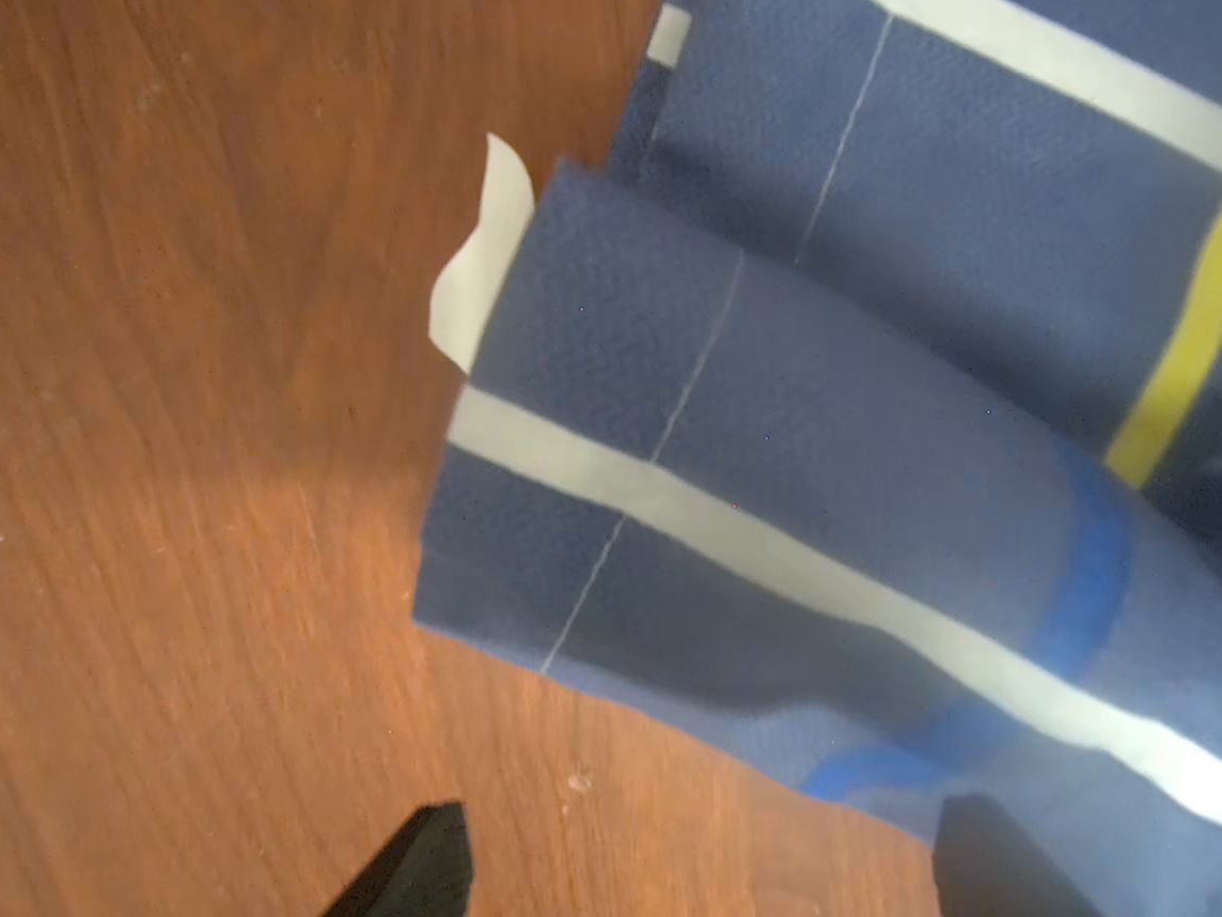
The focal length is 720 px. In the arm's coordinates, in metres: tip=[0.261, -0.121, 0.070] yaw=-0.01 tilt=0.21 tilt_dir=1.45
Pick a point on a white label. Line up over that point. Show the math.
White label: at (482, 253)
Going straight down, the gripper lands at: (709, 573)
Offset right in the picture ≈ -0.042 m
Offset up in the picture ≈ 0.064 m
Picture right, in the arm's axes = (cos(yaw), sin(yaw)) = (cos(-0.01), sin(-0.01)) = (1.000, -0.010)
Picture up, in the arm's axes = (-sin(yaw), cos(yaw)) = (0.010, 1.000)
Move = offset right · picture right + offset up · picture up = -0.042 · (1.000, -0.010) + 0.064 · (0.010, 1.000) = (-0.041, 0.064) m
Target = tip + move = (0.261, -0.121) + (-0.041, 0.064) = (0.220, -0.057) m
Distance to move = √((-0.041)² + 0.064²) = 0.076 m
Lined up to begin with (within 0.02 m)? 0.076 ≥ 0.02, so no
